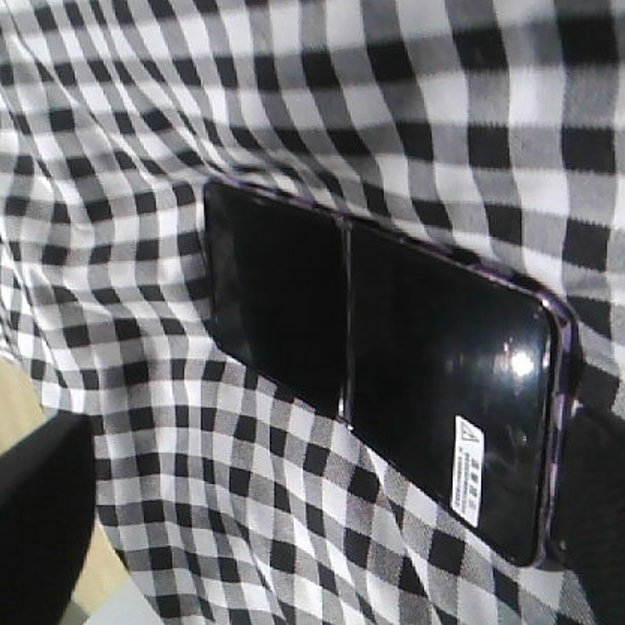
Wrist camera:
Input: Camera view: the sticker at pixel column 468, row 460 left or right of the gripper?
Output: It's right for the sticker at pixel column 468, row 460.
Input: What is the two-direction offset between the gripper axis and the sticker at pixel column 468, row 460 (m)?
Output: The gripper should go 0.039 m to the right and 0.049 m down.
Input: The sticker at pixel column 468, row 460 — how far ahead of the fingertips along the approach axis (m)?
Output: 0.074 m in the pointing direction.
